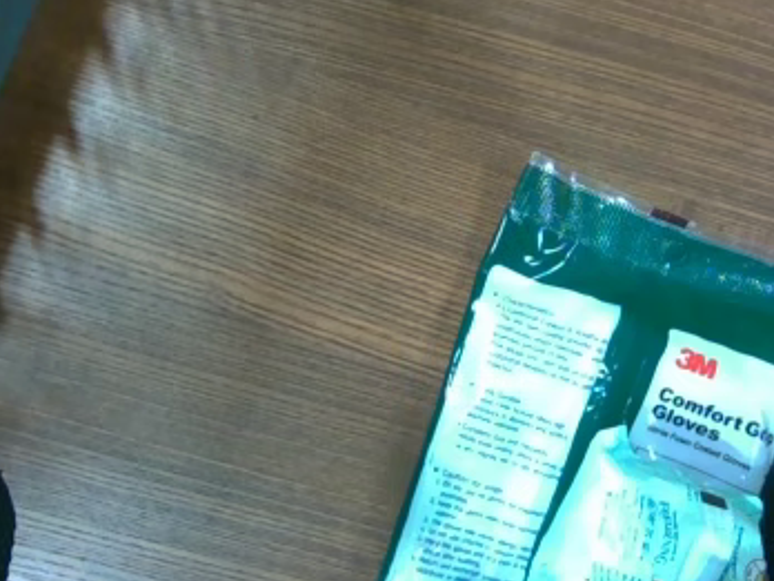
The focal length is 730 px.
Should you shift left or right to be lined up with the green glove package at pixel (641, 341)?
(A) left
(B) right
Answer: B
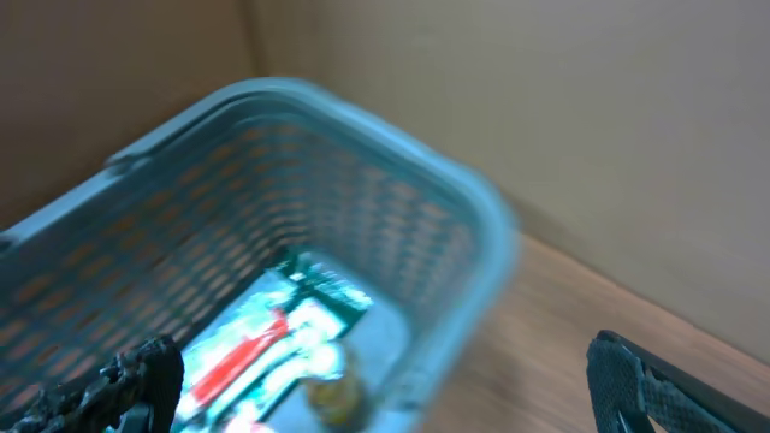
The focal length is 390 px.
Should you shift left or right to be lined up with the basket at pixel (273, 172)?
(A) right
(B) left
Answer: B
